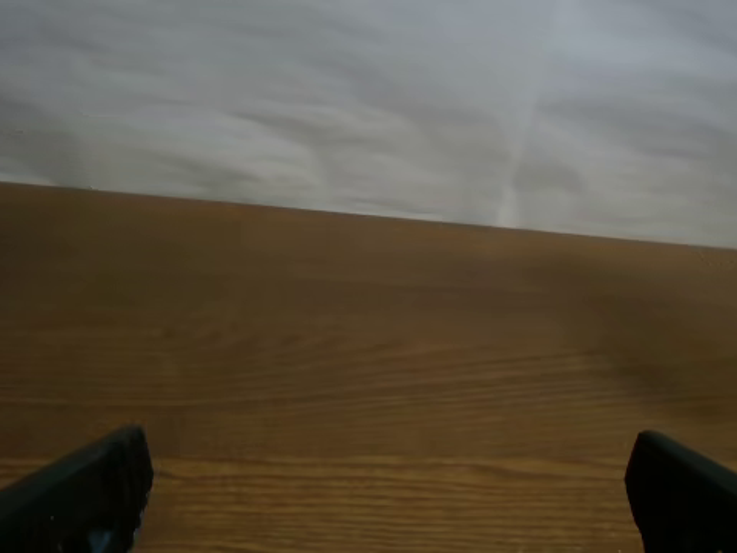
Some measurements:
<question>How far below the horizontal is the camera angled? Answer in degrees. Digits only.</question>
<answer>30</answer>
